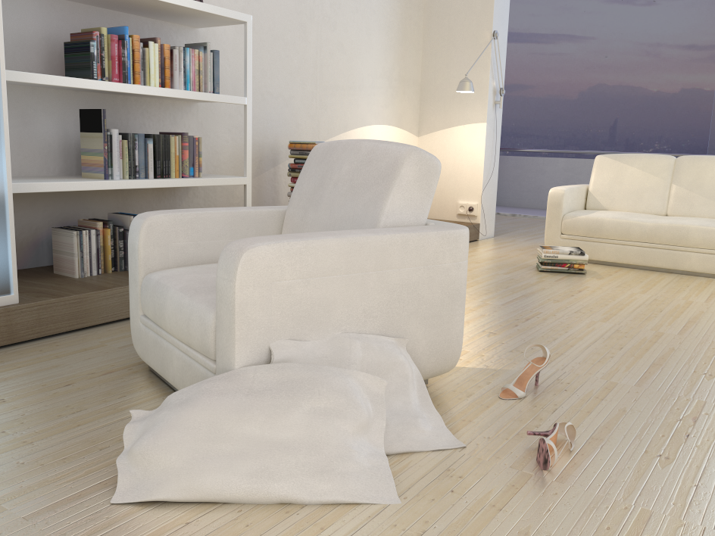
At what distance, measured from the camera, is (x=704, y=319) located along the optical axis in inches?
138

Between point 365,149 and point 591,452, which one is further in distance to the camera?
point 365,149

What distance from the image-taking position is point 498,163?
6.45 m

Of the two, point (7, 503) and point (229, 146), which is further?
point (229, 146)

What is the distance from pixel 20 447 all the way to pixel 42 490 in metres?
0.27

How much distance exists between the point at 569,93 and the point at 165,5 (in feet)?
34.4

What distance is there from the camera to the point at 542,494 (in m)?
1.66

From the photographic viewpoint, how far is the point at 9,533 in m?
1.44

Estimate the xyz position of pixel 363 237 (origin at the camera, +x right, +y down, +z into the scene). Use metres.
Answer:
(0.02, -0.09, 1.98)

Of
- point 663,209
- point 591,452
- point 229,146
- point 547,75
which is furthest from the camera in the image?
point 547,75

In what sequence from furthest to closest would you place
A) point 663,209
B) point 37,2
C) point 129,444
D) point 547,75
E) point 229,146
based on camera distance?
point 547,75 → point 663,209 → point 229,146 → point 37,2 → point 129,444

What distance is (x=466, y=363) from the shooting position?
8.72ft

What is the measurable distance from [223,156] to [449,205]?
2657 mm

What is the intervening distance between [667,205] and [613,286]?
148cm

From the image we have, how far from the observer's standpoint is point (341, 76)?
5.41 m

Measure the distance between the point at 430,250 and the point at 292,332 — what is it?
21.3 inches

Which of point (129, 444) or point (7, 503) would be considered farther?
point (129, 444)

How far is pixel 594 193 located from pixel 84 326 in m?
4.27

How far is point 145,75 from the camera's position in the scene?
3.43 metres

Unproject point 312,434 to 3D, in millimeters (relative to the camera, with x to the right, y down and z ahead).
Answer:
(-111, 408, 1653)

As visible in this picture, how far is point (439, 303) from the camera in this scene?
86.8 inches

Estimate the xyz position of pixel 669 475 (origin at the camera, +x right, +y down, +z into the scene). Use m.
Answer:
(0.83, 0.55, 1.78)

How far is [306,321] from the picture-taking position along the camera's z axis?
1.90 m
